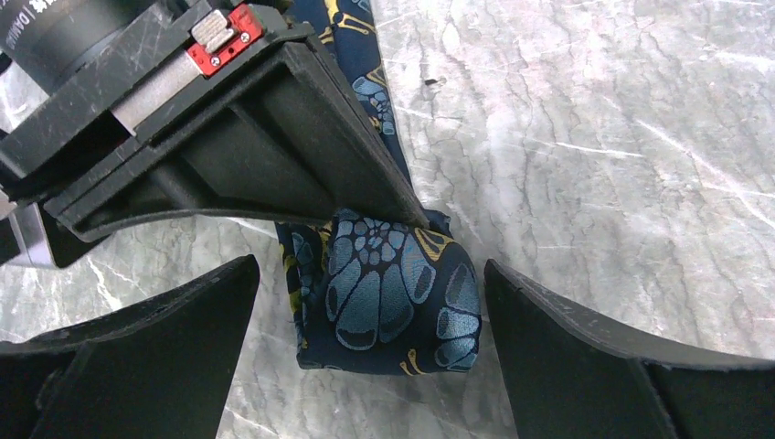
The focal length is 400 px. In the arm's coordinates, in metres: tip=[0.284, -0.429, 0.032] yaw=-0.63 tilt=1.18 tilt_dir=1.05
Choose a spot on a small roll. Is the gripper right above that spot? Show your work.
Small roll: at (393, 293)
Spot straight below the gripper: (370, 268)
Error right in the image ~ 0.015 m
Error up in the image ~ -0.012 m
Image right, in the arm's axes = (cos(yaw), sin(yaw)) = (cos(-0.63), sin(-0.63)) = (0.808, -0.589)
Image up, in the arm's axes = (-sin(yaw), cos(yaw)) = (0.589, 0.808)
Move = error right * image right + error up * image up = 0.015 * (0.808, -0.589) + (-0.012) * (0.589, 0.808) = (0.005, -0.019) m
New position = tip + move = (0.284, -0.429) + (0.005, -0.019) = (0.289, -0.448) m
Distance to move = sqrt(0.005**2 + (-0.019)**2) = 0.01965 m
Lined up (within 0.02 m)? 0.01965 < 0.02, so yes
